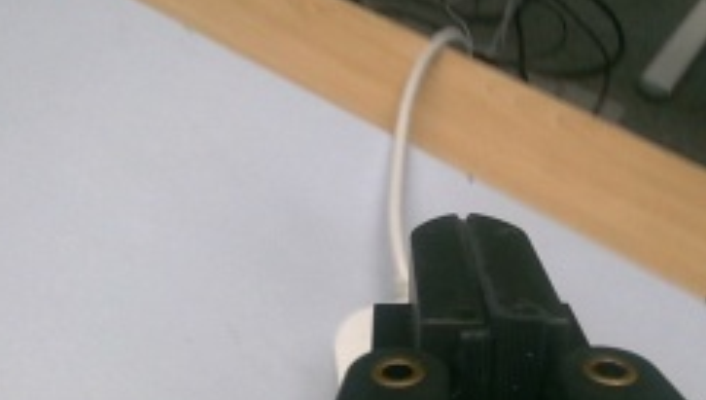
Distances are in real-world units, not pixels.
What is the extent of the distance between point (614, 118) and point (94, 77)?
1.15 meters

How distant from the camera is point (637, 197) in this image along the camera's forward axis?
337 mm

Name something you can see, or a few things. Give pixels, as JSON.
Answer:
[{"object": "strip", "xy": [354, 343]}]

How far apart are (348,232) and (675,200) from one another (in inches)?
7.19

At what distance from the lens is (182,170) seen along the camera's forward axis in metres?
0.33

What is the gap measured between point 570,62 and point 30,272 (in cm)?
130.8

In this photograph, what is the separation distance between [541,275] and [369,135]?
0.850ft

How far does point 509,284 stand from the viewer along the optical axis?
82mm

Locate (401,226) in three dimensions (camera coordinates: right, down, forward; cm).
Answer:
(2.3, 1.3, 30.3)

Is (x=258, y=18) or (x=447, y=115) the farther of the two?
(x=258, y=18)

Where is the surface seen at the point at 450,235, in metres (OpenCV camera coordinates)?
(0.016, 0.006, 0.099)

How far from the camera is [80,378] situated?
25.9 cm

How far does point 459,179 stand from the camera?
32.0 centimetres

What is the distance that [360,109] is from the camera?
373mm

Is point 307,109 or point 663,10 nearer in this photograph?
point 307,109

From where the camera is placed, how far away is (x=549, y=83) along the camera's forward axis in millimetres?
1346

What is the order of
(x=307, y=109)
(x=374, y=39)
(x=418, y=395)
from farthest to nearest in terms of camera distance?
(x=374, y=39) → (x=307, y=109) → (x=418, y=395)

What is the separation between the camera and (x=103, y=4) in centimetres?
40.7
